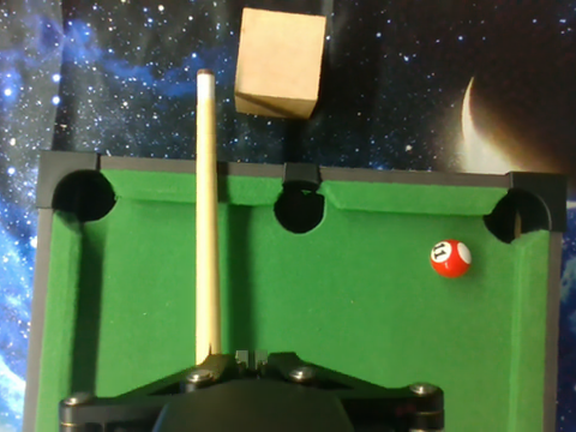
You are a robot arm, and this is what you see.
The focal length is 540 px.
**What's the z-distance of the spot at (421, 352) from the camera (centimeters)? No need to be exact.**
38 cm

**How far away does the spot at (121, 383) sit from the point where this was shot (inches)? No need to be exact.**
14 in

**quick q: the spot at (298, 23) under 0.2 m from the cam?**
no

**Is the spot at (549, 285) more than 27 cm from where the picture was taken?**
yes

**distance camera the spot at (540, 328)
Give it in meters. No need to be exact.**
0.37 m

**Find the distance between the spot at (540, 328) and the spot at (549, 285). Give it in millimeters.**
29 mm

